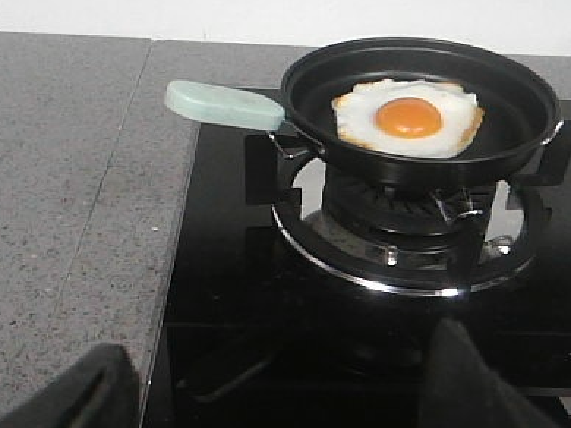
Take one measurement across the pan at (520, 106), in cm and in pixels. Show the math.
True span ≈ 21.5 cm
Edges: (168, 86), (558, 130)
Span in the image = √((558 − 168)² + (130 − 86)²) = 392 px
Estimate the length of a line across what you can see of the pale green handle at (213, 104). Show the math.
True span ≈ 6.4 cm
Edges: (165, 96), (285, 116)
Span in the image = √((285 − 165)² + (116 − 96)²) = 122 px
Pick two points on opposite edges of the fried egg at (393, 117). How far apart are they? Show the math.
True span ≈ 8.8 cm
Edges: (335, 115), (480, 121)
Span in the image = √((480 − 335)² + (121 − 115)²) = 145 px
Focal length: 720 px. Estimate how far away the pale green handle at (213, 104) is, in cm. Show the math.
Distance = focal length × true span ÷ span in the image = 720 × 6.4 ÷ 122 = 37.8 cm
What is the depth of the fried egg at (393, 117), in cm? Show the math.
Distance = focal length × true span ÷ span in the image = 720 × 8.8 ÷ 145 = 43.7 cm
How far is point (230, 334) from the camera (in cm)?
38.9
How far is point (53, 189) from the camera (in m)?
0.496
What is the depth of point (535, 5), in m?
0.682
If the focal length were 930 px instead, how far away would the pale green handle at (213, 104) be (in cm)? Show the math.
Distance = focal length × true span ÷ span in the image = 930 × 6.4 ÷ 122 = 48.8 cm
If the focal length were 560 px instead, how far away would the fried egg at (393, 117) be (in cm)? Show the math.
Distance = focal length × true span ÷ span in the image = 560 × 8.8 ÷ 145 = 34.0 cm
